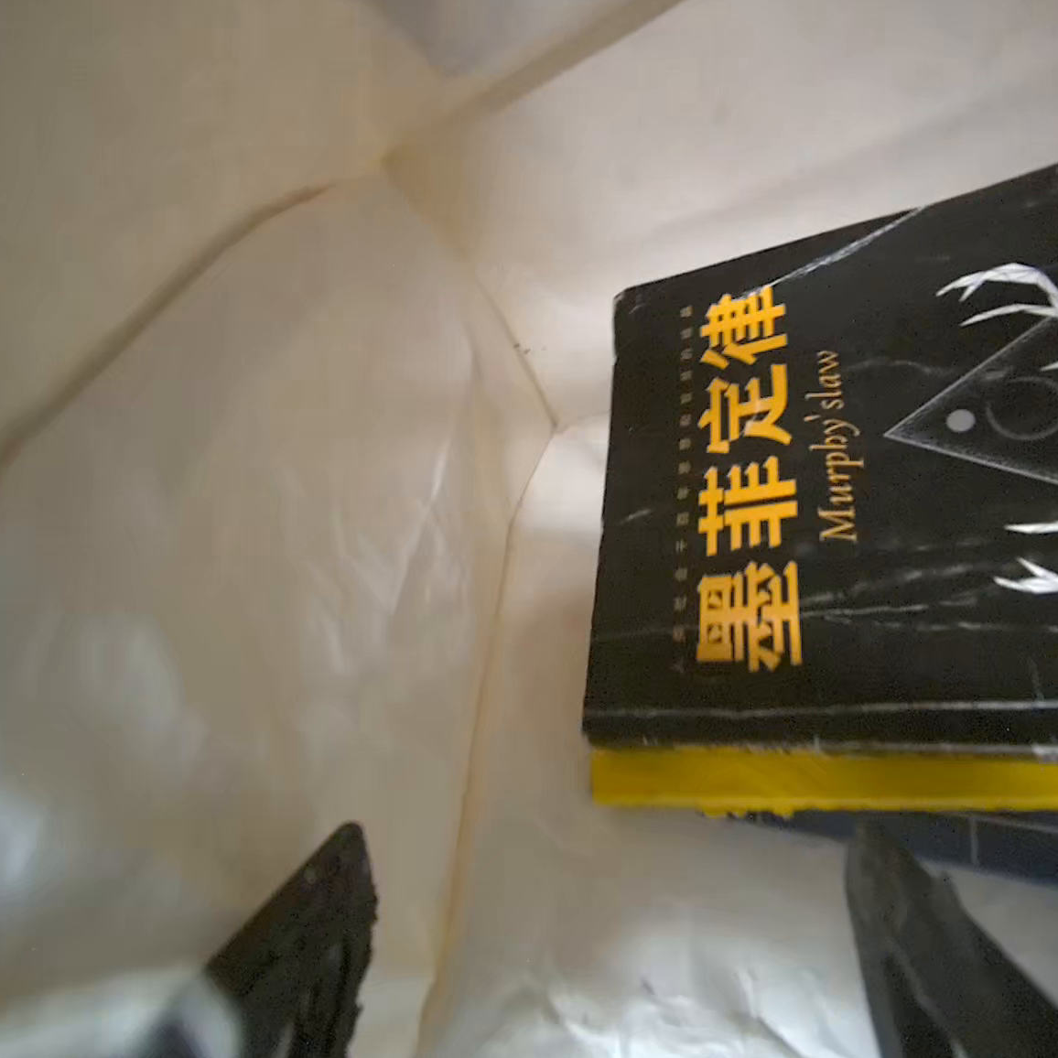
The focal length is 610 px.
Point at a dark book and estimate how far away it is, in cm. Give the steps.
Position in the image: (1023, 490)
Edges: (1012, 180), (1012, 753)
Span in pixels = 753 − 180 = 573 px
Real span ≈ 13.6 cm
Distance = focal length × real span ÷ span in pixels = 610 × 13.6 ÷ 573 = 14.5 cm
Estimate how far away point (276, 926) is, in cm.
7.7
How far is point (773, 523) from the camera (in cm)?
16.0
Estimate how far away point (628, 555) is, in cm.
17.8
